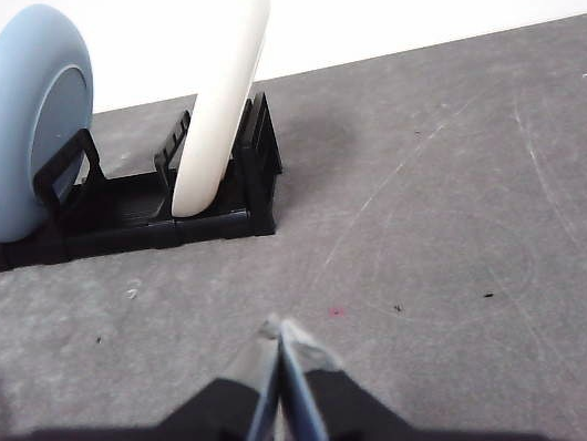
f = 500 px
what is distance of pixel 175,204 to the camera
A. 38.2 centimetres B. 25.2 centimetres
A
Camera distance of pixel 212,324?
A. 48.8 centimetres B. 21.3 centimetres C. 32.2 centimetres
C
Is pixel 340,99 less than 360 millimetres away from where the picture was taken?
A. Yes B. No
B
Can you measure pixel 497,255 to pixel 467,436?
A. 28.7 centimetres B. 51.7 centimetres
A
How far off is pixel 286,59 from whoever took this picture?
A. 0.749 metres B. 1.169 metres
A
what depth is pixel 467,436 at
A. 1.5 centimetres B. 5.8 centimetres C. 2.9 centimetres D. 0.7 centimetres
B
